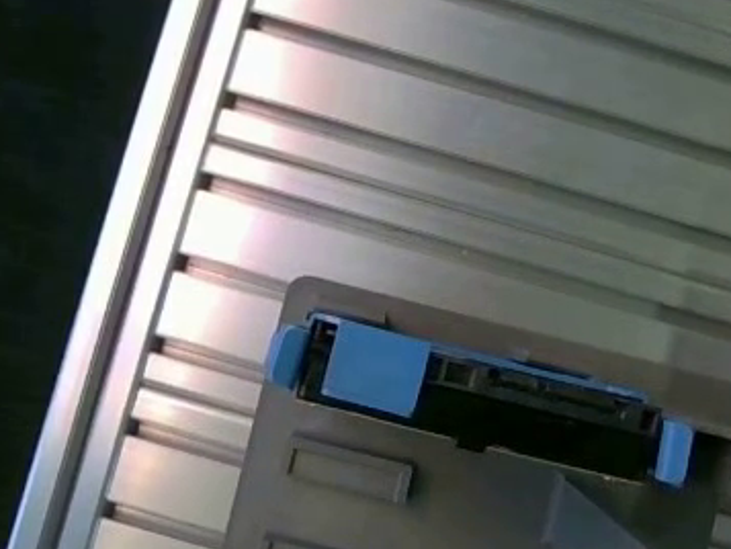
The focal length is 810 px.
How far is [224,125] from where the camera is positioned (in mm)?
387

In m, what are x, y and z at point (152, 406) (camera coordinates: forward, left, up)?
(0.382, 0.099, -0.062)

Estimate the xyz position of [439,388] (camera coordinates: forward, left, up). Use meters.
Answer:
(0.224, -0.021, -0.031)

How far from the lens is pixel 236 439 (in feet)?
1.242

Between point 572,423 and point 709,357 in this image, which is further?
point 709,357

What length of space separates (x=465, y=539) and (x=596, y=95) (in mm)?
216

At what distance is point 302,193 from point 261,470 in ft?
0.424

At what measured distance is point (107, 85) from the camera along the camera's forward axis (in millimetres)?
1238

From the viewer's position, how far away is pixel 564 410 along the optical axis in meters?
0.223

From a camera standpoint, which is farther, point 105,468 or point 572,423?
point 105,468

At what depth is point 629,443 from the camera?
22.2 centimetres

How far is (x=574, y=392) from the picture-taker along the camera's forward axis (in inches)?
8.83

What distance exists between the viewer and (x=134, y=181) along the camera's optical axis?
0.385 metres

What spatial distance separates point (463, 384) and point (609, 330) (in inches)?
6.89

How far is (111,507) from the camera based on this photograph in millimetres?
383

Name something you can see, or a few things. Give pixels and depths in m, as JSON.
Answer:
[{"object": "disk", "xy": [535, 402], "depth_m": 0.224}]

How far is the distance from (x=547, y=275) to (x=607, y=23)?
124 mm

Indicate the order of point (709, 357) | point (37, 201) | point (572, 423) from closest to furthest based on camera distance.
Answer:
point (572, 423) → point (709, 357) → point (37, 201)
